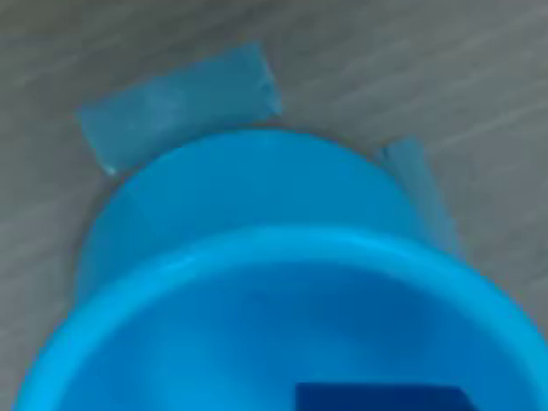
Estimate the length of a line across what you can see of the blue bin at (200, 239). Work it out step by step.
Physical size ≈ 7.7 cm
Opposite edges: (36, 362), (505, 298)
Size in pixels = √((505 - 36)² + (362 - 298)²) = 473 px
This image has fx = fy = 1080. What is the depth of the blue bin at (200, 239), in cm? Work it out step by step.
Distance = focal length × physical size / size in pixels = 1080 × 7.7 / 473 = 17.6 cm
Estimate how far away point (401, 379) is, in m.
0.258
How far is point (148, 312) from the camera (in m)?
0.254
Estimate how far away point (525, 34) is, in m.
0.239
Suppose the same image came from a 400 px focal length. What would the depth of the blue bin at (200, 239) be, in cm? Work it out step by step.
Distance = focal length × physical size / size in pixels = 400 × 7.7 / 473 = 6.5 cm
